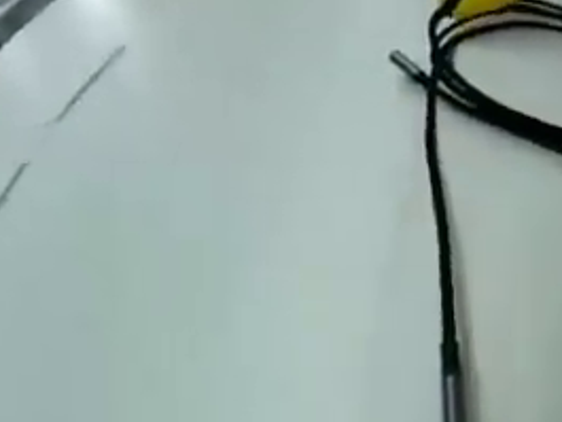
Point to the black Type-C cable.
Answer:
(446, 247)

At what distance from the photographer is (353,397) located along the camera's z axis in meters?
0.14

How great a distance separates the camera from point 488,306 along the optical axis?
0.14m

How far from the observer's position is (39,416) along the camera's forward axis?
6.92 inches

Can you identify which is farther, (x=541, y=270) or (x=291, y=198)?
(x=291, y=198)

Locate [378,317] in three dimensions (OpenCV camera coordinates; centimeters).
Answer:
(3.4, 3.8, 15.3)

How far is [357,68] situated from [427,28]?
67 millimetres

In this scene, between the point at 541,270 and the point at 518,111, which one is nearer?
the point at 541,270

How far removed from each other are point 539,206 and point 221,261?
13.7cm

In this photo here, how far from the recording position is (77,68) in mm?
448

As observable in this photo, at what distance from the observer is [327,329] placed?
0.514 ft

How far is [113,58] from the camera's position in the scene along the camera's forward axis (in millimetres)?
420

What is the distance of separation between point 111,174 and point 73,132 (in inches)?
4.03

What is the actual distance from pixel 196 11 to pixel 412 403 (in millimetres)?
427

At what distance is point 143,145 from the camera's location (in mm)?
280

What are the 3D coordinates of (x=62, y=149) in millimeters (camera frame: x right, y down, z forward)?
(-177, -55, 326)

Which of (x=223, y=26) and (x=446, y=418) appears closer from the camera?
(x=446, y=418)

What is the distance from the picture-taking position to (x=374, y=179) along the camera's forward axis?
19.8 cm

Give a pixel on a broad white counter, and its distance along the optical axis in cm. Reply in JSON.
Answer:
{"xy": [149, 319], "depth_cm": 18.7}
